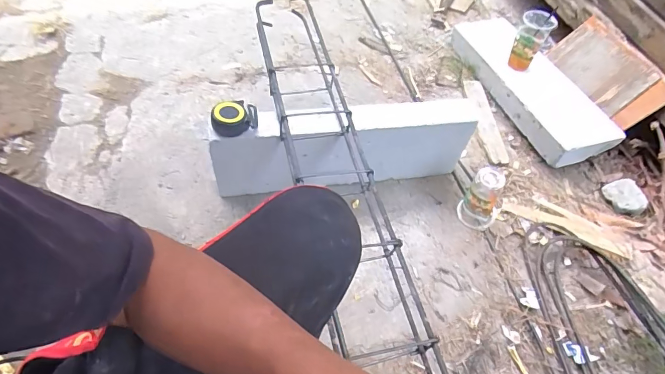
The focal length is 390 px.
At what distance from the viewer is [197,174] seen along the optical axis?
956mm

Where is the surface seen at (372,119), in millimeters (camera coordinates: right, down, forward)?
(89, -149, 860)

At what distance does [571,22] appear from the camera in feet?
4.221

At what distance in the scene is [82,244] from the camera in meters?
0.269

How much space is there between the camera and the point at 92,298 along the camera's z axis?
274 mm

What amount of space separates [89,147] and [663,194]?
1.484 metres

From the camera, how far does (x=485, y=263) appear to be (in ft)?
2.943

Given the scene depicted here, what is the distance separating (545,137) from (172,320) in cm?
106.1

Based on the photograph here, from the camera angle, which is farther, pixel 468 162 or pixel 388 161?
pixel 468 162

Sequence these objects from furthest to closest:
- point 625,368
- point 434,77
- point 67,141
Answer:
point 434,77, point 67,141, point 625,368

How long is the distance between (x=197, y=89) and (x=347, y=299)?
2.457ft

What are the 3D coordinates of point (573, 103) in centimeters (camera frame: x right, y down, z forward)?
(70.8, -24.7, 115.0)

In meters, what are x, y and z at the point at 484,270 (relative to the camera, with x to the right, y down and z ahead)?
(0.343, 0.189, 0.886)

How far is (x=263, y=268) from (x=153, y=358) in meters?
0.125

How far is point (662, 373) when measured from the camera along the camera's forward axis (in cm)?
78.8

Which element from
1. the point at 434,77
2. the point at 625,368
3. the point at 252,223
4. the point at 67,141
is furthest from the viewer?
the point at 434,77

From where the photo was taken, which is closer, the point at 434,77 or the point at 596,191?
the point at 596,191

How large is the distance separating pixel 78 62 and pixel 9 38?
30.7cm

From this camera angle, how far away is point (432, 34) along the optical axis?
143.0 centimetres

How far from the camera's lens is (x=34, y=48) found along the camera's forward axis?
1.201 metres

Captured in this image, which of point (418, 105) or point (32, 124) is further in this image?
point (32, 124)

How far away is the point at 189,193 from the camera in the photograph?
0.944 m

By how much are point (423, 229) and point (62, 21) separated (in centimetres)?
131.1
